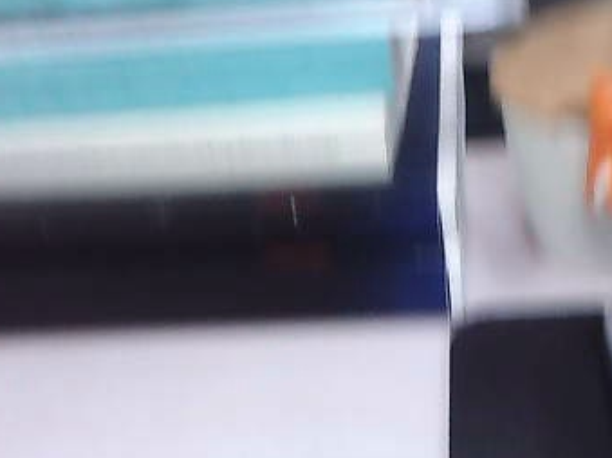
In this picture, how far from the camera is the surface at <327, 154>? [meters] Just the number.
0.312
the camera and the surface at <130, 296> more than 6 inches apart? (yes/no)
Yes.
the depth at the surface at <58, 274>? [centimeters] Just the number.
32.9
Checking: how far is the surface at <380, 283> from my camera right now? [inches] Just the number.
12.0
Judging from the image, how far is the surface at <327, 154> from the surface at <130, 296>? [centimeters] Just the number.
9.3
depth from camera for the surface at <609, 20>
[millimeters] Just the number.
319
